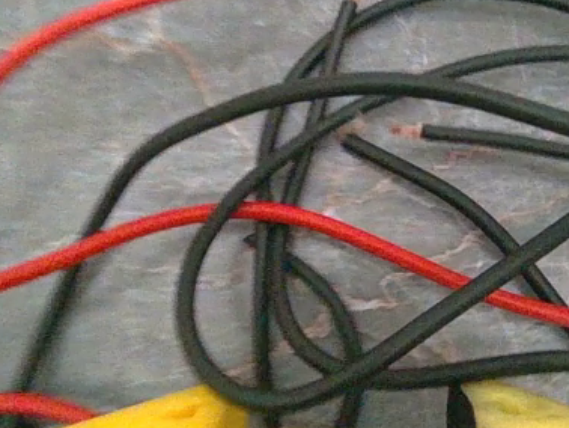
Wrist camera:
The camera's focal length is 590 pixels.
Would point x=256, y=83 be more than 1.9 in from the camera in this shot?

Yep

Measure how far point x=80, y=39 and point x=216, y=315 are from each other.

About 65 mm

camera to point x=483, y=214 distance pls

About 108 mm

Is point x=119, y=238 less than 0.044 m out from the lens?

Nope

